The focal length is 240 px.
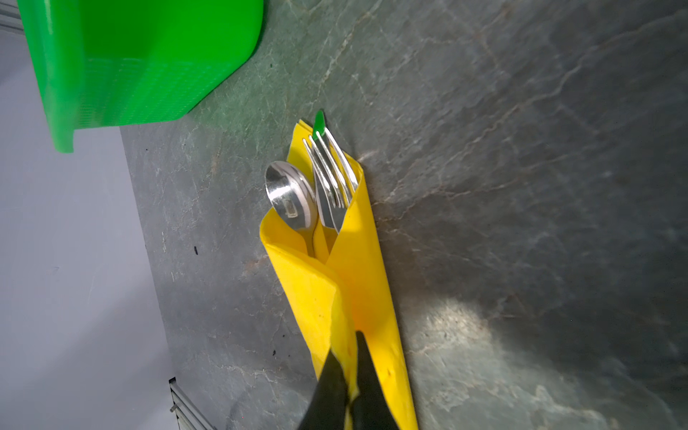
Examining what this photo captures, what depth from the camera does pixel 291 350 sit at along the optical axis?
196mm

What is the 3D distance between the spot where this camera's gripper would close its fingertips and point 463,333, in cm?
5.2

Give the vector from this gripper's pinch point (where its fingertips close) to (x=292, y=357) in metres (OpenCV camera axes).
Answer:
(-0.044, 0.064, 0.102)

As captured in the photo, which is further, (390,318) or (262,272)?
(262,272)

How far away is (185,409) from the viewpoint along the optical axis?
1.551 ft

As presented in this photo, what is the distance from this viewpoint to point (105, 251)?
0.484m

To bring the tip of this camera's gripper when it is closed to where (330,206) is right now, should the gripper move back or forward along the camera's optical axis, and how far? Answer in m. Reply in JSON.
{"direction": "forward", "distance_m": 0.043}

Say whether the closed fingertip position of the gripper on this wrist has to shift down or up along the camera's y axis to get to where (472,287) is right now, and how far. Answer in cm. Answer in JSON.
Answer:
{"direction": "up", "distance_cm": 1.9}

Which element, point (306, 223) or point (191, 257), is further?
point (191, 257)

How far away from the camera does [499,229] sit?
3.58 inches

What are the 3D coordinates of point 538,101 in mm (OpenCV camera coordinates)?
(62, -32, 79)

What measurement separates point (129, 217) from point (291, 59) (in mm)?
571

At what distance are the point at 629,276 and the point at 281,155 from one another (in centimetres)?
17.0

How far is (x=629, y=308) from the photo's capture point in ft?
0.237

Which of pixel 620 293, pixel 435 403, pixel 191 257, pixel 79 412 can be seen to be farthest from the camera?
pixel 79 412

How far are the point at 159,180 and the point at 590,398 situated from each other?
482 mm

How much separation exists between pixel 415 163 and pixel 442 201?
0.019 meters

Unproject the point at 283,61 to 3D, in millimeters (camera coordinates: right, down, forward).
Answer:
(-41, -86, 153)

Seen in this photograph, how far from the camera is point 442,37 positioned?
3.70 inches

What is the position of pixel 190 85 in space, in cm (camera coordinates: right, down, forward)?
(-11.6, -8.3, 17.6)

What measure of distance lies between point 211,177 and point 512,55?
0.257 meters

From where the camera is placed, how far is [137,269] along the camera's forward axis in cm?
50.9

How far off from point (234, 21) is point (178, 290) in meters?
0.397

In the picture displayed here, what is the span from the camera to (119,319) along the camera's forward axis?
486 millimetres

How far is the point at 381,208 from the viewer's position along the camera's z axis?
0.122m

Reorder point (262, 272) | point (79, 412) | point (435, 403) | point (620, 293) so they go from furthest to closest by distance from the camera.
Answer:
point (79, 412) > point (262, 272) > point (435, 403) > point (620, 293)
